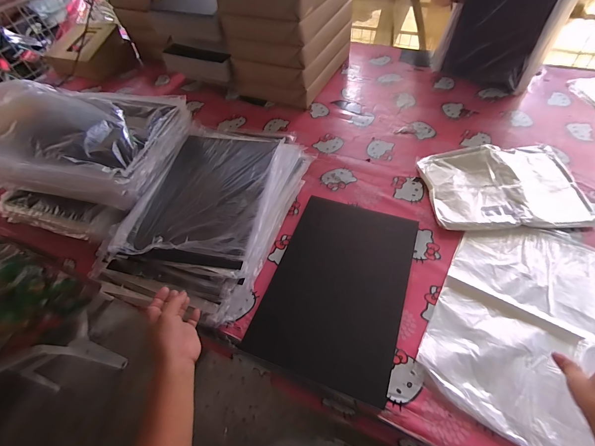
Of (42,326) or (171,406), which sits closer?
(171,406)

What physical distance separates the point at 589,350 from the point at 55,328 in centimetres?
144.7

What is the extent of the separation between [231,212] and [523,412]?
600 millimetres

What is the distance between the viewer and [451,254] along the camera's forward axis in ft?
2.024

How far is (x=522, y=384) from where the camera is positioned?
466 mm

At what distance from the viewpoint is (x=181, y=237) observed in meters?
0.613

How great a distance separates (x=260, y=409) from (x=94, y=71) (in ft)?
4.790

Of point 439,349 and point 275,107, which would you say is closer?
point 439,349

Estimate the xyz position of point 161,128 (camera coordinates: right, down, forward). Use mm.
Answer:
(-334, -232, 733)

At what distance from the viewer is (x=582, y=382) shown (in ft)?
1.211

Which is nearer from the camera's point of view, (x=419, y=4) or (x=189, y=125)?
(x=189, y=125)

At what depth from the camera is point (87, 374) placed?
1.358 meters

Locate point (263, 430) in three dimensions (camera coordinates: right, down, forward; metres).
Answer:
(-0.131, 0.806, 1.161)

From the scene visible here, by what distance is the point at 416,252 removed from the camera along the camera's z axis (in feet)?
2.048

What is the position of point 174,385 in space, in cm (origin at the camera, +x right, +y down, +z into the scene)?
(-15.6, 20.6, 37.8)

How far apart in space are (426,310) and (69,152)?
2.551ft

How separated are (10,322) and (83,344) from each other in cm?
31.9

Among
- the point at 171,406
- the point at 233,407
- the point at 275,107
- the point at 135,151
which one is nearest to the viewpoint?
the point at 171,406

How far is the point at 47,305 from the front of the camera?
3.302 ft

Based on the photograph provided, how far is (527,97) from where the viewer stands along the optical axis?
36.83 inches

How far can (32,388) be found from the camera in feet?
4.151

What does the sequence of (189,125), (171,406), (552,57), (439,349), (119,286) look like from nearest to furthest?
(171,406)
(439,349)
(119,286)
(189,125)
(552,57)

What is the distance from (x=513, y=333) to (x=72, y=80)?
1480 millimetres
